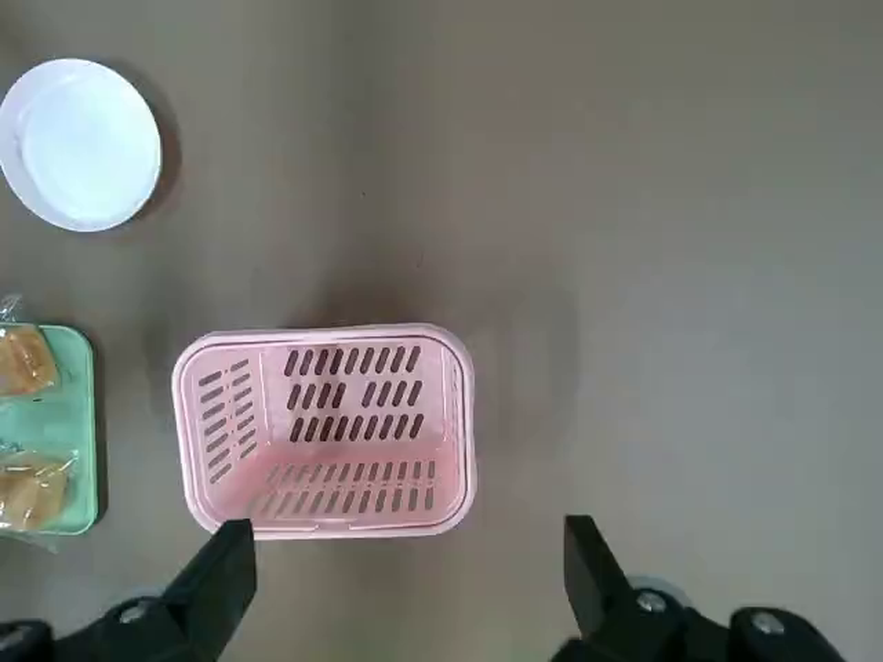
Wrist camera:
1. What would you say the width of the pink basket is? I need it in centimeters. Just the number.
19.3
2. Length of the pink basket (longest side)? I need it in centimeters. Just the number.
27.2
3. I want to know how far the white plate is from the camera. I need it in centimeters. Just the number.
60.2
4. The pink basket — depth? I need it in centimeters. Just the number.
64.5
